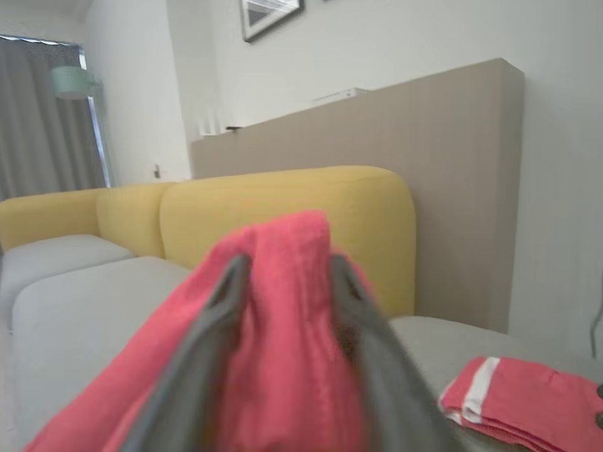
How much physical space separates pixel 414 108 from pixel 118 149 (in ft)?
8.665

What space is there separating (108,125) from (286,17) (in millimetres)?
2127

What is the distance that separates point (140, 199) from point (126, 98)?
1.176 metres

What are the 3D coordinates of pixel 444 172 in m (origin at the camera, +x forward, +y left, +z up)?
(0.816, -0.369, 0.139)

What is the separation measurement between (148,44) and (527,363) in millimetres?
2297

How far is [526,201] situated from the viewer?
0.882 m

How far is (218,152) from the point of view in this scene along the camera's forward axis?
1549 mm

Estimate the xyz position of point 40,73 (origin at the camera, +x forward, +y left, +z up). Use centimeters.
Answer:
(266.8, 239.8, 141.6)

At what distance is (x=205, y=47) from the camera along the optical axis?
5.867 ft

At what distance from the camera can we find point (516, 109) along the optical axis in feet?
2.632

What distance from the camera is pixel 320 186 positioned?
746 mm

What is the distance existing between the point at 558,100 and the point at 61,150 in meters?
3.592

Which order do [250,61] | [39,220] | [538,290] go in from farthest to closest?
[39,220]
[250,61]
[538,290]

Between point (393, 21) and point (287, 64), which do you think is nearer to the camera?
point (393, 21)

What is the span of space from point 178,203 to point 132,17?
1539 millimetres

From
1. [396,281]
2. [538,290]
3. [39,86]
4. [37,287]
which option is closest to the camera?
[396,281]

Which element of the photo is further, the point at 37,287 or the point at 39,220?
the point at 39,220

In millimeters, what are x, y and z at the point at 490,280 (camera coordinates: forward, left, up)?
(786, -477, -139)

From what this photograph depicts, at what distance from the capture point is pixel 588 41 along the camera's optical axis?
73.3 centimetres

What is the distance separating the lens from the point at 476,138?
75.6 cm

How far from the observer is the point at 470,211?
0.786 m

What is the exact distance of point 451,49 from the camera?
960 mm

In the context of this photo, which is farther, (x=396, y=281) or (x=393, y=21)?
(x=393, y=21)
